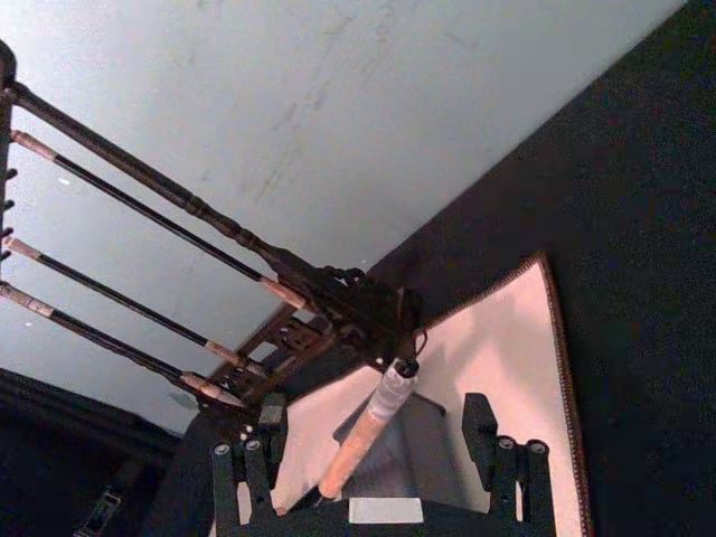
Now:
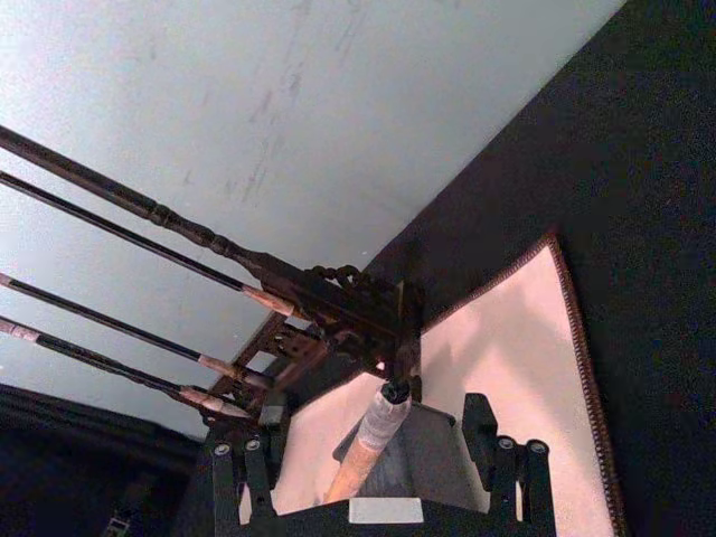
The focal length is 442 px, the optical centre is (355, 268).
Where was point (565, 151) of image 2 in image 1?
[558, 182]
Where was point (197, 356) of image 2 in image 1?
[204, 341]
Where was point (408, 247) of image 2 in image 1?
[408, 258]
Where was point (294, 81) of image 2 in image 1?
[319, 96]
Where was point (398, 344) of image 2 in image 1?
[396, 342]
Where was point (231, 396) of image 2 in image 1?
[226, 385]
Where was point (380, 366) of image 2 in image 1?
[379, 361]
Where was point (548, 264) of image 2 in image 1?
[537, 278]
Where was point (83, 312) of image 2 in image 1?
[103, 291]
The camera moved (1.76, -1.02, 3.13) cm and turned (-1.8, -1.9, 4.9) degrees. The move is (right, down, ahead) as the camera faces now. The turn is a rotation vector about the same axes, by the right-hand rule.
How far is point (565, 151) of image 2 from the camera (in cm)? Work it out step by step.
In image 1: (558, 182)
Lens distortion: small
Corrected for the turn = (558, 182) rotated by (1.8, 1.9, -4.9) degrees = (569, 148)
Parallax in x = 569 − 565 = 4 px, too small to triangulate
Estimated depth ≈ 28.0 cm
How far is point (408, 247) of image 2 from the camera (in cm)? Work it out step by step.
In image 1: (408, 258)
Lens distortion: small
Corrected for the turn = (408, 258) rotated by (1.8, 1.9, -4.9) degrees = (421, 239)
Parallax in x = 421 − 408 = 13 px
Pixels from centre = 421 − 355 = 66 px
Depth = (focal length × move right − pixels from centre × move ahead) ÷ parallax = (442 × 1.76 − 66 × 3.13) ÷ 13 = (777.92 − 206.58) ÷ 13 = 571.34 ÷ 13 = 43.9 cm
